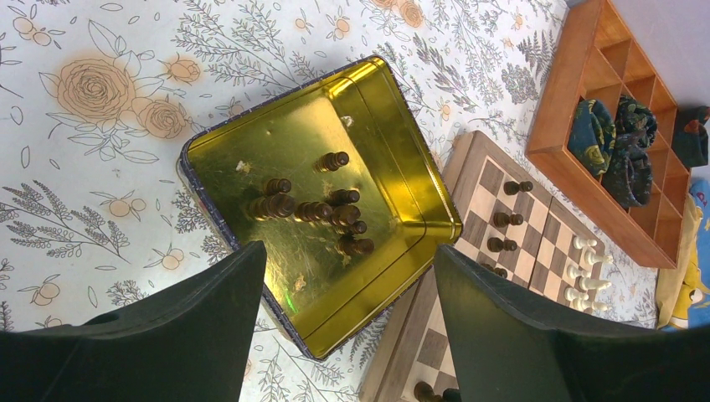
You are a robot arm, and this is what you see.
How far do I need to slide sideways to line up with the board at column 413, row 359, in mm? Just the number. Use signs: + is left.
-52
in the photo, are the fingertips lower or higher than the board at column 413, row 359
higher
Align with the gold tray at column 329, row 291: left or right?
left
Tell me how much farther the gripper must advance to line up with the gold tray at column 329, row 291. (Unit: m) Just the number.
0.055
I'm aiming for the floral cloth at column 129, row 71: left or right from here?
left
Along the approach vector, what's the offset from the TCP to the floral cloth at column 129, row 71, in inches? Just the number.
5.5
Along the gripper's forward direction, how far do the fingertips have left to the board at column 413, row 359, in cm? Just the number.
1.7
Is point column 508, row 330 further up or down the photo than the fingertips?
down
